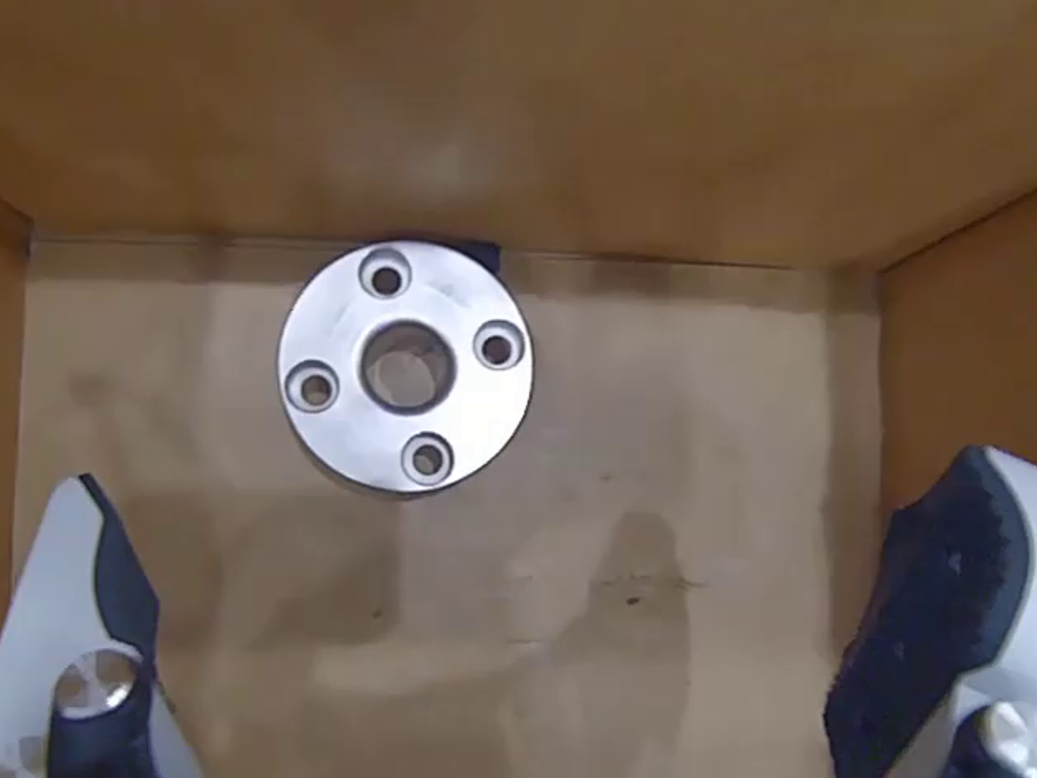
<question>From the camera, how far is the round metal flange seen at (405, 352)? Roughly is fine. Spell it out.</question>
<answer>twenty centimetres</answer>
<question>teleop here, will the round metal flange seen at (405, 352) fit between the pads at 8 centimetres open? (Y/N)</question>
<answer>Y</answer>
